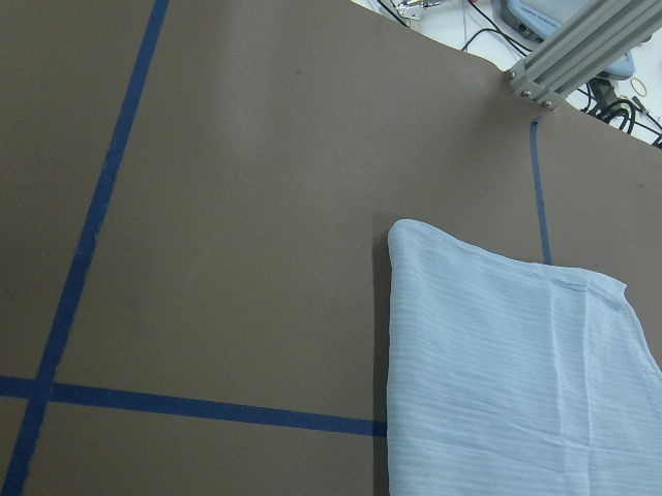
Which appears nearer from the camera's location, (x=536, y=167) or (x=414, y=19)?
(x=536, y=167)

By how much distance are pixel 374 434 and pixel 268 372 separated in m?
0.087

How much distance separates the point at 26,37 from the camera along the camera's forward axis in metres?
0.325

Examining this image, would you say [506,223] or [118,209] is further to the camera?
[506,223]

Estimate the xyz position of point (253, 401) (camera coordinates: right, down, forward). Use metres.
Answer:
(-0.049, 0.095, 0.305)

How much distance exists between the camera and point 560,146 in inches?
21.83

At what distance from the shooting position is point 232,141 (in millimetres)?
367

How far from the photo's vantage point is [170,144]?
34.4 centimetres

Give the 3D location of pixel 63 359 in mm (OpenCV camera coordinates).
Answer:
(-149, 60, 268)

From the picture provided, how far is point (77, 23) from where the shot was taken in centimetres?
34.5

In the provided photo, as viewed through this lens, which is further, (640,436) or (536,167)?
(536,167)

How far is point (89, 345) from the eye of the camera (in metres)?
0.276

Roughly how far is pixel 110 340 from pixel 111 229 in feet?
0.231

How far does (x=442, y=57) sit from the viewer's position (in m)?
0.517

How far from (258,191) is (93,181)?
11.1 centimetres

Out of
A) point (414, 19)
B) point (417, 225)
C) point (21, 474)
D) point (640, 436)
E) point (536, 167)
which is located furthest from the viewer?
point (414, 19)

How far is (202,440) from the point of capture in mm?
284

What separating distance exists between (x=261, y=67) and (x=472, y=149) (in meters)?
0.222

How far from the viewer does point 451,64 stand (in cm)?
52.0

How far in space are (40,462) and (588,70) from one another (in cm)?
57.8

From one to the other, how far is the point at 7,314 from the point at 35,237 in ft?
0.157

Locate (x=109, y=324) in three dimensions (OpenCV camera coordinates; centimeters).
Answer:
(-13.1, 4.4, 28.4)

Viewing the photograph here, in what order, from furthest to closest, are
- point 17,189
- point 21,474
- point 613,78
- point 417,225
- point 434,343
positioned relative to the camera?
1. point 613,78
2. point 417,225
3. point 434,343
4. point 17,189
5. point 21,474
